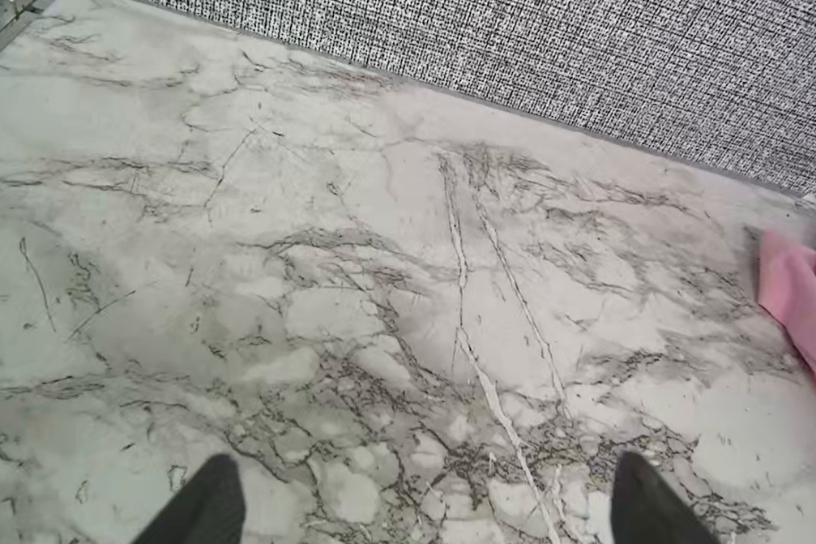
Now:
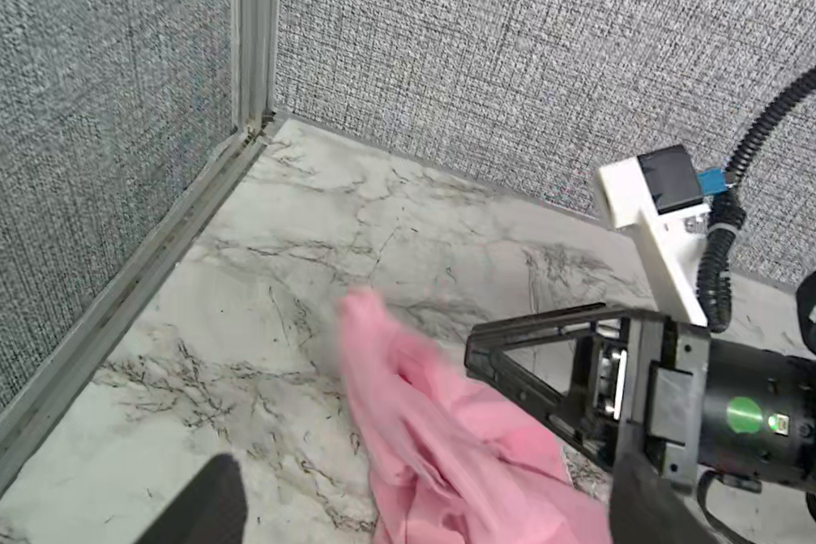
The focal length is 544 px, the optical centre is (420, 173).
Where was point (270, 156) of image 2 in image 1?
[37, 36]
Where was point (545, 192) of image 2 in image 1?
[457, 79]
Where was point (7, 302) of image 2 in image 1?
out of view
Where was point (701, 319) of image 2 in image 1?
moved
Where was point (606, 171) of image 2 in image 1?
moved
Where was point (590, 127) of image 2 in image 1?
out of view
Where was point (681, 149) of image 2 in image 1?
moved
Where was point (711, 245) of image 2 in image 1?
moved
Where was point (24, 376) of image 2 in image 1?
out of view
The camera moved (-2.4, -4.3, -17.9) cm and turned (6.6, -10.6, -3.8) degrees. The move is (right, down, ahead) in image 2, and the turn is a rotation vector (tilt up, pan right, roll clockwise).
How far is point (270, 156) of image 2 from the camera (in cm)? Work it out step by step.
In image 1: (37, 36)
Lens distortion: small
With the camera's turn undone = (37, 36) rotated by (-6.6, 10.6, 3.8) degrees = (184, 92)
Parallax in x = 184 - 270 = -86 px
Pixels from centre = 184 - 420 = -236 px
Depth = (focal length * move right - pixels from centre * move ahead) / parallax = (544 * (-2.4) - (-236) * (-17.9)) / (-86) = (-1305.6 - 4224.4) / (-86) = -5530 / (-86) = 64.3 cm
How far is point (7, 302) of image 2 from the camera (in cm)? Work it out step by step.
In image 1: out of view, so can't triangulate
Depth ≈ 41.0 cm
